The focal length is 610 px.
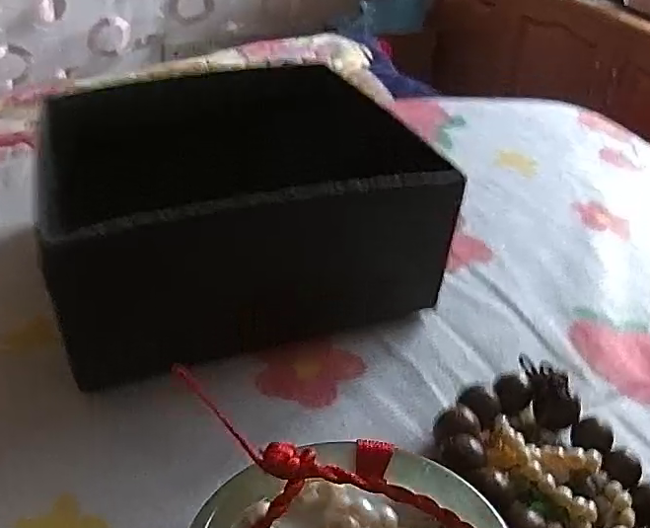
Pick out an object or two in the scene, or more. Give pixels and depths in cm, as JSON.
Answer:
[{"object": "open black box", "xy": [251, 271], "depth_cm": 17.1}]

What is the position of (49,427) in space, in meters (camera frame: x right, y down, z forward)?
(-0.084, 0.045, 0.165)

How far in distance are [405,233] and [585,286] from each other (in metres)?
0.109

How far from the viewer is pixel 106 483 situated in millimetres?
151

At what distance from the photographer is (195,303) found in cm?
17.1

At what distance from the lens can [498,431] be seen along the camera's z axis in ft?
0.513

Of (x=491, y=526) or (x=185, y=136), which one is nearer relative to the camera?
(x=491, y=526)

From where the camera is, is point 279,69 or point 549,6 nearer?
point 279,69

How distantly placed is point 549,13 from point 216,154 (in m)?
1.507

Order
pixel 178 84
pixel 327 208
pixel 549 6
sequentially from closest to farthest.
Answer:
pixel 327 208 < pixel 178 84 < pixel 549 6

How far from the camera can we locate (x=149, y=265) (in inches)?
6.25

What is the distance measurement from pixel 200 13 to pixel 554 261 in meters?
1.950

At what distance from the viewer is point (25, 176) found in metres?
0.296

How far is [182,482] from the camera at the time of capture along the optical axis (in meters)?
0.153

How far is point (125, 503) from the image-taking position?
14.6 cm

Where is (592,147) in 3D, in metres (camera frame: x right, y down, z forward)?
(0.179, -0.088, 0.385)

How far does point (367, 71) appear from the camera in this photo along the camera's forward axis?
124.0 centimetres
